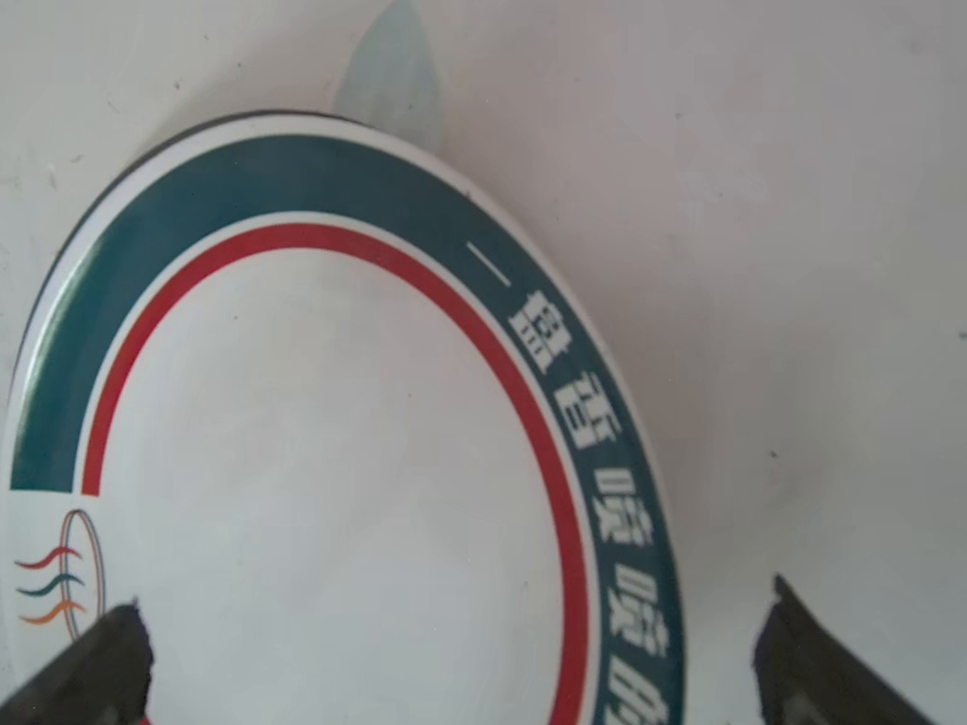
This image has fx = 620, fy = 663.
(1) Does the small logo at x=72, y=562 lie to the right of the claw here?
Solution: no
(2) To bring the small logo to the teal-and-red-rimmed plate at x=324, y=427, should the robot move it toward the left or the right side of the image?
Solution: right
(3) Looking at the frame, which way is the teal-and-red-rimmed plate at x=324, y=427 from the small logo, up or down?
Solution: up
